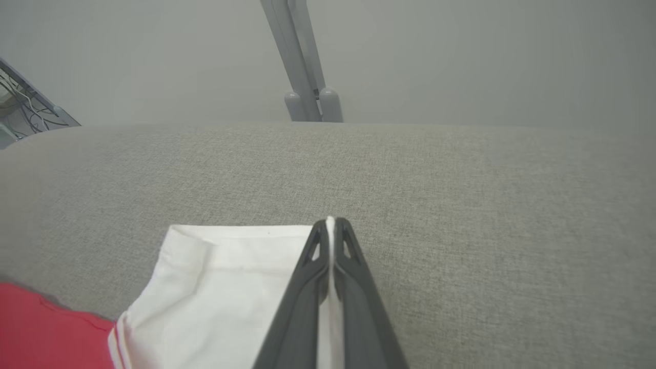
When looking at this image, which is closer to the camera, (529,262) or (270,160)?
(529,262)

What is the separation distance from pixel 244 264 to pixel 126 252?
0.10 m

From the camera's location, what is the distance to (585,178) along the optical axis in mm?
137

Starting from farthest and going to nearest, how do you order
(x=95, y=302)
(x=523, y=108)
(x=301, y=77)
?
(x=301, y=77) > (x=523, y=108) > (x=95, y=302)

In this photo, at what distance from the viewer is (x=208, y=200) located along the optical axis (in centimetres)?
18.5

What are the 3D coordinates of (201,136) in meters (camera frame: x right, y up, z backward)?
(-0.130, 0.071, -0.256)

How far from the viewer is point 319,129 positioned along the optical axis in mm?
223

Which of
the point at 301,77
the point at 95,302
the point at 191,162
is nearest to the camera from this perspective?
the point at 95,302

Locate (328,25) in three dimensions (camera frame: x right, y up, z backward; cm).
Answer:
(0.1, 28.5, -39.3)

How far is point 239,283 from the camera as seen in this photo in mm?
133

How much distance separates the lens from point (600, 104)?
1.120 feet

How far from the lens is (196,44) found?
49.3 cm

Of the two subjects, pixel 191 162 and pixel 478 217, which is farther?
pixel 191 162

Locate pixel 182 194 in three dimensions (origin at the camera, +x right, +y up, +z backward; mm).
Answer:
(-114, 9, -196)

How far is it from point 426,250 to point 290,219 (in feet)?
0.26

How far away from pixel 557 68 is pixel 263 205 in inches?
17.03

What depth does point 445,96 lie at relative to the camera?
1.376ft

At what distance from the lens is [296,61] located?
1.493 feet

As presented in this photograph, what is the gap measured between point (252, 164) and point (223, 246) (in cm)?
8.0

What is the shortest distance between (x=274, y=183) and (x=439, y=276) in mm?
121

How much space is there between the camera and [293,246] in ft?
0.45

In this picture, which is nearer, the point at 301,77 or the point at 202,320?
the point at 202,320

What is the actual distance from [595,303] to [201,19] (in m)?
0.61
